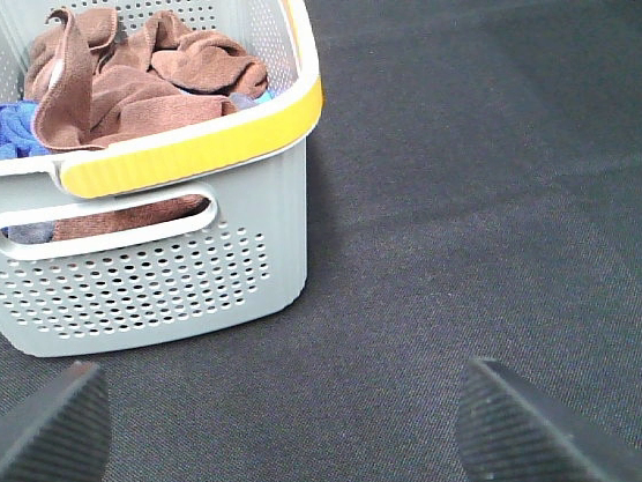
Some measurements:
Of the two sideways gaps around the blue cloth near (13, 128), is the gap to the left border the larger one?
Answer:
no
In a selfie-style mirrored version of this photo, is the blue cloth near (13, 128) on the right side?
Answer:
yes
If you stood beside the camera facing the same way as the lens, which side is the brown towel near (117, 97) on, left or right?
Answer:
left
